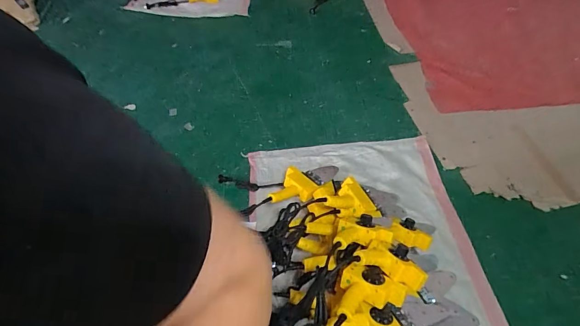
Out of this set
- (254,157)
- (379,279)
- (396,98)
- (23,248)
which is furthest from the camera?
(396,98)

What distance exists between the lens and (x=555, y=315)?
1.00 metres

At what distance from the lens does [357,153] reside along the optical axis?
1353mm

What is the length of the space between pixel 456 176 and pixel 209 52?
1.23m

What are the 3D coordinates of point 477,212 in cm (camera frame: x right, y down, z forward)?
(64.3, 16.9, 121.3)

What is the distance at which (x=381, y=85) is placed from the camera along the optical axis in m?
1.58

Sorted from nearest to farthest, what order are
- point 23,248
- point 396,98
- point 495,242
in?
point 23,248
point 495,242
point 396,98

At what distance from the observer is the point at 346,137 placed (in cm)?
141.0

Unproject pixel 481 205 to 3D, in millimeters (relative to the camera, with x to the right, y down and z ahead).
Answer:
(667, 146, 1231)

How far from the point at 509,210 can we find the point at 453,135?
1.145 feet

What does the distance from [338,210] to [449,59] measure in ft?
3.68

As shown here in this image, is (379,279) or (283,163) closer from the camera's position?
(379,279)

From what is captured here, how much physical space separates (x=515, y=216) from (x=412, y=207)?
1.119 ft

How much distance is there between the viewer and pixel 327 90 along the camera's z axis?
1.56 meters

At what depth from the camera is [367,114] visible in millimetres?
1484

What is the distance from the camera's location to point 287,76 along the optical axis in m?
1.59

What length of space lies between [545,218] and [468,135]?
397 millimetres

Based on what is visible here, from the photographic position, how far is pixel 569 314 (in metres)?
1.00

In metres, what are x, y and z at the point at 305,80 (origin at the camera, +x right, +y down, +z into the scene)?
(0.069, -0.371, 1.594)

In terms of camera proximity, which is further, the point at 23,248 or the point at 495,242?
the point at 495,242

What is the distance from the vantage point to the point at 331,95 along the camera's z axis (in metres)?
1.55

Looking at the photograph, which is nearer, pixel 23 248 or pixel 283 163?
pixel 23 248

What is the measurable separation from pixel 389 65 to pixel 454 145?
0.51 m
